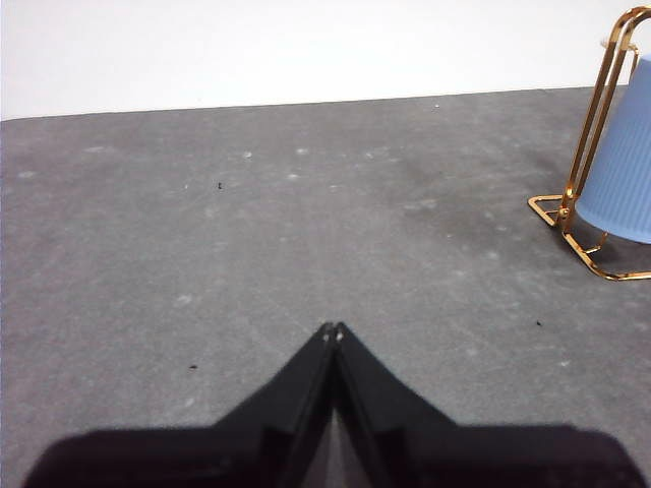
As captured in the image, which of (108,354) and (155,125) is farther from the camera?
(155,125)

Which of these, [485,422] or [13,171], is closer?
[485,422]

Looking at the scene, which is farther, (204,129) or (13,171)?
(204,129)

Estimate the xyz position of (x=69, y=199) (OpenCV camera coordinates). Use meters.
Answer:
(-0.256, -0.044, 0.451)

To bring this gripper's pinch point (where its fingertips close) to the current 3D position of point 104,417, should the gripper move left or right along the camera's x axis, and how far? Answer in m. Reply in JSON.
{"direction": "left", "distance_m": 0.122}

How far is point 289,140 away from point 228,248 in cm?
23.9

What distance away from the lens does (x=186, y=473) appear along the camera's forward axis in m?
0.05

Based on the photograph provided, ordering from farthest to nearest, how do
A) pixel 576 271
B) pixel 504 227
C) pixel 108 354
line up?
pixel 504 227 > pixel 576 271 > pixel 108 354

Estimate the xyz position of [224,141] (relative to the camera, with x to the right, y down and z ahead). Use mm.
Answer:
(-135, -128, 575)

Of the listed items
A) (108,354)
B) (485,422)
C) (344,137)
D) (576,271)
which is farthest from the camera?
(344,137)

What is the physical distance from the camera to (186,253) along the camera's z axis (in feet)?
1.23

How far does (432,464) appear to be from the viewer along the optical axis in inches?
2.05

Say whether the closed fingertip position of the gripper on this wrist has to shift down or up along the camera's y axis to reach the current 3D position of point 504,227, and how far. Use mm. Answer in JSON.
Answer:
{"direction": "up", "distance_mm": 42}

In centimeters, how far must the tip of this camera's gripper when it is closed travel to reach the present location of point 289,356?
15.8

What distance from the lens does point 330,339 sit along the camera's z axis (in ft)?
0.38

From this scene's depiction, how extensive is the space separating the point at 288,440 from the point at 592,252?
1.213 ft

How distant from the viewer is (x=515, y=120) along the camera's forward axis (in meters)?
0.63

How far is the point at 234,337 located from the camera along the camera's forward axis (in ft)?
0.97

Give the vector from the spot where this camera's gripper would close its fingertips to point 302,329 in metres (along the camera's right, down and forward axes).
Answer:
(-0.020, 0.029, 0.168)

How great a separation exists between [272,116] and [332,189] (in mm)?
244

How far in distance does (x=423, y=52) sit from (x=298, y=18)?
19.3 cm

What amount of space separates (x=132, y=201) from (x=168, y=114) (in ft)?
0.87

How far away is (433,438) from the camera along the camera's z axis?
55mm

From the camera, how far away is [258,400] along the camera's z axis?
0.09m

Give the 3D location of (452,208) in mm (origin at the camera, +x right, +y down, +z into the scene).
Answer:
(111, -33, 432)

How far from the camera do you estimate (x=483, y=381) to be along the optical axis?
0.27 metres

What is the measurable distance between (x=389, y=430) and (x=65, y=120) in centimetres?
72.6
